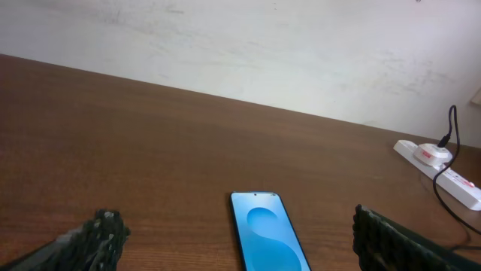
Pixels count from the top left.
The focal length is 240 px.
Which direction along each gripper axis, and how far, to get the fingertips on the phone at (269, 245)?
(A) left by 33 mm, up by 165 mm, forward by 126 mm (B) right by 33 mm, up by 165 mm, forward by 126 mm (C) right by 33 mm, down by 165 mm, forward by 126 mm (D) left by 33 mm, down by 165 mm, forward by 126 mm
C
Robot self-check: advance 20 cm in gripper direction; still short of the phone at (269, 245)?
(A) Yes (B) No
B
